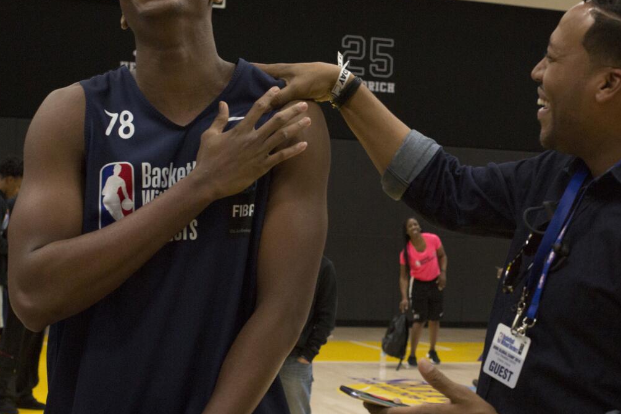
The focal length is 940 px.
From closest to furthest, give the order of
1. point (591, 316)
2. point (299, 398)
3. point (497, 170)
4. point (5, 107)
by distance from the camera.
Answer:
1. point (591, 316)
2. point (497, 170)
3. point (299, 398)
4. point (5, 107)

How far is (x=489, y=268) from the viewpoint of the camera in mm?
15766

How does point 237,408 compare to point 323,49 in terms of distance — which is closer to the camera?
point 237,408

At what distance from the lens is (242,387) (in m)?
1.65

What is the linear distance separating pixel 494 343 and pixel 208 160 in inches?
26.0

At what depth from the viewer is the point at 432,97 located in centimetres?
1528

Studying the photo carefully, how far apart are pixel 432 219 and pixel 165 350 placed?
2.74ft

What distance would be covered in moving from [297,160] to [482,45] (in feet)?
46.5

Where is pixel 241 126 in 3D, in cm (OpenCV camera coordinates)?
(-12, -14, 172)

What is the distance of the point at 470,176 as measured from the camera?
7.24 feet

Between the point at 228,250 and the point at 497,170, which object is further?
the point at 497,170

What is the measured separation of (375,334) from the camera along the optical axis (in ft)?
48.1

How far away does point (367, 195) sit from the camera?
15.2 m

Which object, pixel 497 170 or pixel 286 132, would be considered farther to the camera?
pixel 497 170

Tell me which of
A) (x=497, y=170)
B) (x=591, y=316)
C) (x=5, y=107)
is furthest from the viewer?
(x=5, y=107)

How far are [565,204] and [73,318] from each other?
0.95m

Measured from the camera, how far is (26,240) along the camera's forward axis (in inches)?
67.2

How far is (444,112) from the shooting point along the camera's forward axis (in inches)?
604

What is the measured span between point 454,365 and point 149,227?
1048cm

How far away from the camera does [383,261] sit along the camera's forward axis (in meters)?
15.3

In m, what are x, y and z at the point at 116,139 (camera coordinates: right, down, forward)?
(-0.36, -0.13, 1.78)

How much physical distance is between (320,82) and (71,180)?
2.04 ft

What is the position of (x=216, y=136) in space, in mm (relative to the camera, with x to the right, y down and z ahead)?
(-168, -126, 1704)
